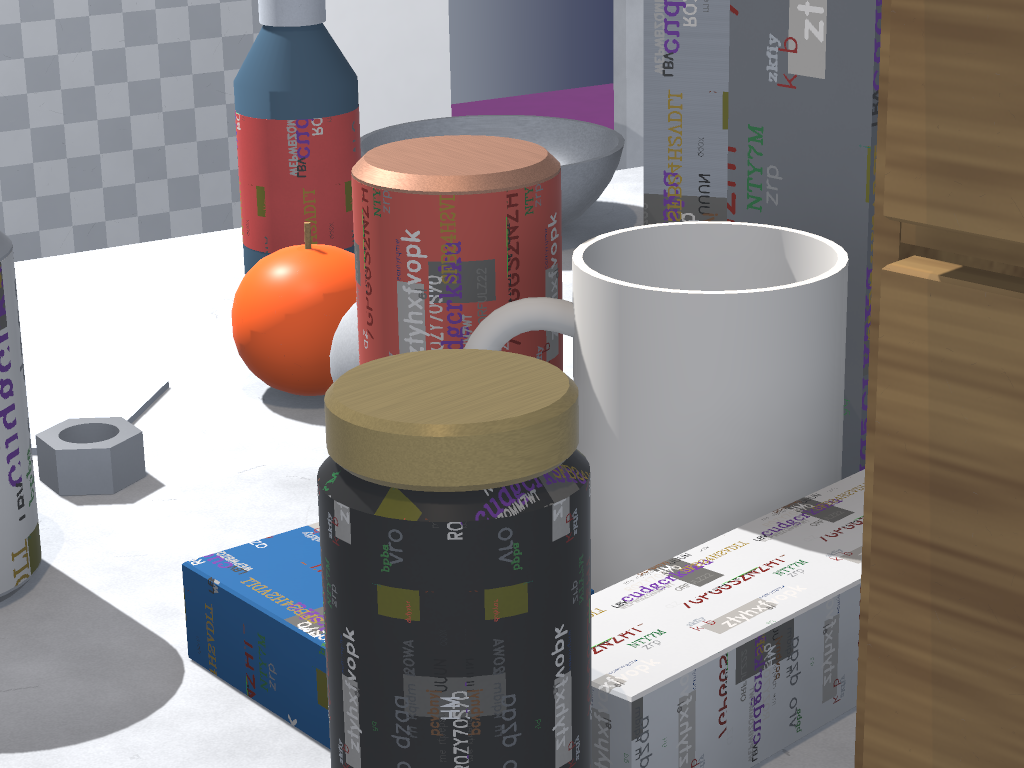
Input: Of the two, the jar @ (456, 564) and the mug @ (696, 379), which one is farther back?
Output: The mug
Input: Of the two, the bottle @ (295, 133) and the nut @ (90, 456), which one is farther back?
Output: The bottle
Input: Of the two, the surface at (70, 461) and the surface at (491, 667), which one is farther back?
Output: The surface at (70, 461)
